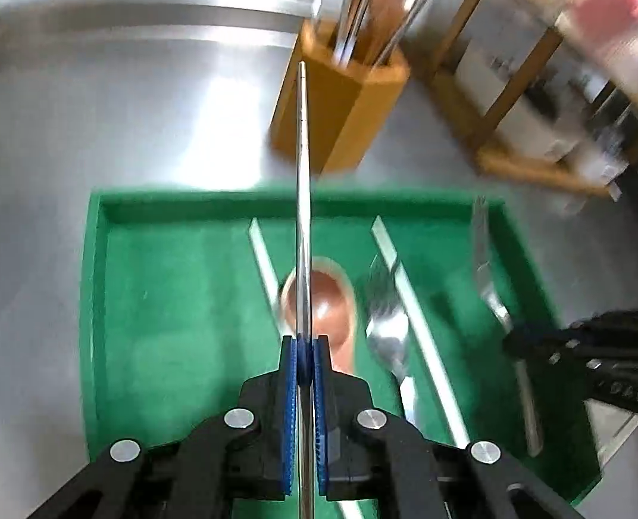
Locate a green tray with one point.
<91, 325>
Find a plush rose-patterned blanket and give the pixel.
This photo doesn't show any plush rose-patterned blanket.
